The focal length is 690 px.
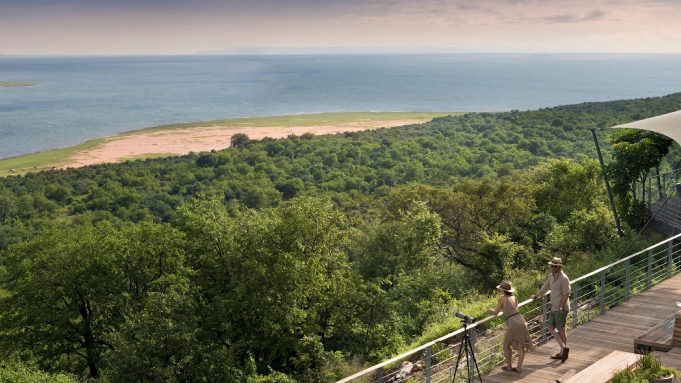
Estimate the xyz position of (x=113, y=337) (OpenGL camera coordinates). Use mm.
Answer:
(-7239, -4678, -22408)

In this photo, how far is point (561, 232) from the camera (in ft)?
89.6

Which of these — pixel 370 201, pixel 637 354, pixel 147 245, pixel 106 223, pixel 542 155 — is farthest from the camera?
pixel 542 155

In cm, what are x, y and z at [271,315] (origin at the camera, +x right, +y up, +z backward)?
(-227, -411, -2308)

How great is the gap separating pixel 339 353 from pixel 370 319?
11.7 ft

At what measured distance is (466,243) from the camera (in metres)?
34.7

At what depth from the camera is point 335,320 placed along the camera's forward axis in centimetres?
2527

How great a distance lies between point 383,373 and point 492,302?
574 cm

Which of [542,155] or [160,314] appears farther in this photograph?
[542,155]

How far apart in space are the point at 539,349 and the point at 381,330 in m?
14.5

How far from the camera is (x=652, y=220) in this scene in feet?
64.5

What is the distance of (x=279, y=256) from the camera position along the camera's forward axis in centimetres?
2425

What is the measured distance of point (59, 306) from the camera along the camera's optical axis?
25.6 meters

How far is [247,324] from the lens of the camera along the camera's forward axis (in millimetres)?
23502

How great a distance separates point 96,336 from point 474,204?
63.8 ft

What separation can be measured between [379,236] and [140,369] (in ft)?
50.1

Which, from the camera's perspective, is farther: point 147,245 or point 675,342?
point 147,245

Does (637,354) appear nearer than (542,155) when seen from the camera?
Yes

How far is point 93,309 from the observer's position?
25.8m

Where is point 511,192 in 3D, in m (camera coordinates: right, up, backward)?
(8.76, -0.06, -35.04)

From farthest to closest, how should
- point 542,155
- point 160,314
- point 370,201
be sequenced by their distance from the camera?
point 542,155
point 370,201
point 160,314

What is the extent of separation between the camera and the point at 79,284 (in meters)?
25.5

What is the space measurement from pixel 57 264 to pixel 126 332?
5.05 m
